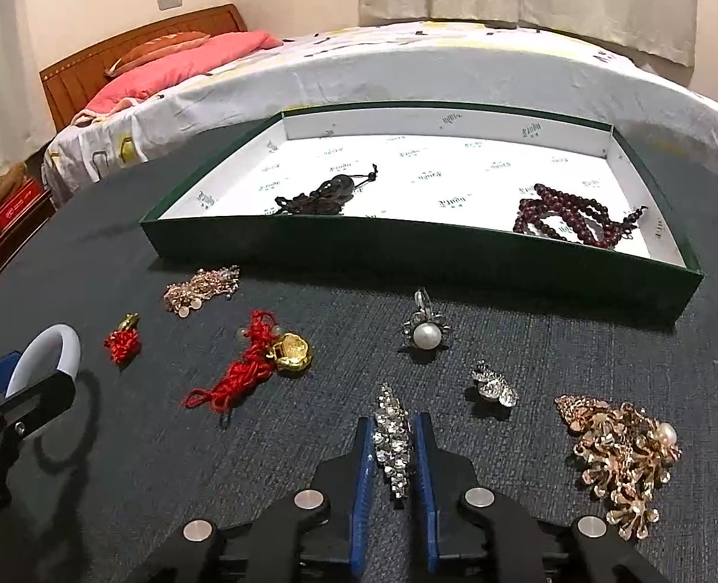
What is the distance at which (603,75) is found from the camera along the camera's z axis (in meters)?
0.35

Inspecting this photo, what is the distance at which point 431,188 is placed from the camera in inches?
9.58

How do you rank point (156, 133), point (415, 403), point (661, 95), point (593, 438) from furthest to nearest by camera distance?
1. point (156, 133)
2. point (661, 95)
3. point (415, 403)
4. point (593, 438)

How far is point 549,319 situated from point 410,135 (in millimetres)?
243

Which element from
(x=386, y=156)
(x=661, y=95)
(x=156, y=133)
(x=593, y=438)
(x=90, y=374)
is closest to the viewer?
(x=593, y=438)

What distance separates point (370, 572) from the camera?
3.50 inches

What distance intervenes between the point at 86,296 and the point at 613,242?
14.71 inches

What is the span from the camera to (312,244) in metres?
0.18

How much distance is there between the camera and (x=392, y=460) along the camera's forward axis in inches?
4.47

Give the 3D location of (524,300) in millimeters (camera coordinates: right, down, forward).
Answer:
(77, 3, 159)

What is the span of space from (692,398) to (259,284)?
0.23 m

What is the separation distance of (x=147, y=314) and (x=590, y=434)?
0.24 m

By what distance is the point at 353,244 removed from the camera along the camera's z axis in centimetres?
17.3

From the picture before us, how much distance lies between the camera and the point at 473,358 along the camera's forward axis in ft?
0.47

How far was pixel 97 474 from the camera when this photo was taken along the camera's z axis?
4.94 inches

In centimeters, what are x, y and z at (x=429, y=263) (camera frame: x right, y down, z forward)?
(3.2, -1.3, 16.7)

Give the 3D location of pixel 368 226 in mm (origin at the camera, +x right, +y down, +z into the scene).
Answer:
(4, -29, 162)

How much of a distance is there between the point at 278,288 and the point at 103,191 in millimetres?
452

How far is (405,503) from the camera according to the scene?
105 mm

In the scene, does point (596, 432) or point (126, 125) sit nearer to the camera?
point (596, 432)

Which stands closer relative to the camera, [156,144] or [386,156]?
[386,156]

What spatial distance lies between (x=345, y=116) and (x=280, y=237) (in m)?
0.21
